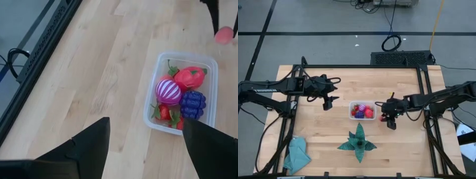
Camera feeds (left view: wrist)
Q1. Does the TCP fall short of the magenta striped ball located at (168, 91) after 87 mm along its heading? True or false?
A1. true

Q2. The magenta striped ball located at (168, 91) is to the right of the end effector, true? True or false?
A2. true

